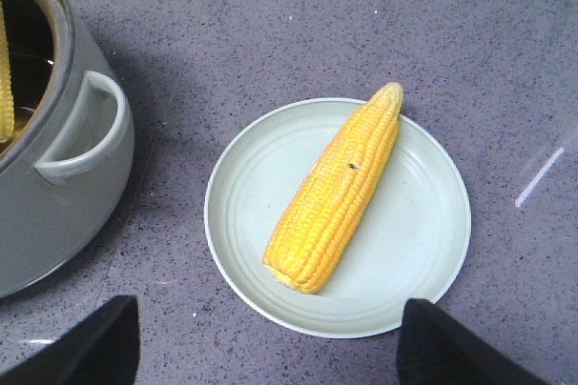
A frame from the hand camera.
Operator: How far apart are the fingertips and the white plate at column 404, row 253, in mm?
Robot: 255 mm
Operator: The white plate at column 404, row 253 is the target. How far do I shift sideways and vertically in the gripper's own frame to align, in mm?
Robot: 100 mm to the right; 84 mm down
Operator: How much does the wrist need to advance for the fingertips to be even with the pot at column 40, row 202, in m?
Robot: 0.170 m
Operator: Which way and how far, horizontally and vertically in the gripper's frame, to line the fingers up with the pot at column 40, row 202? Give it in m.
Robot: 0.138 m to the left; 0.025 m down
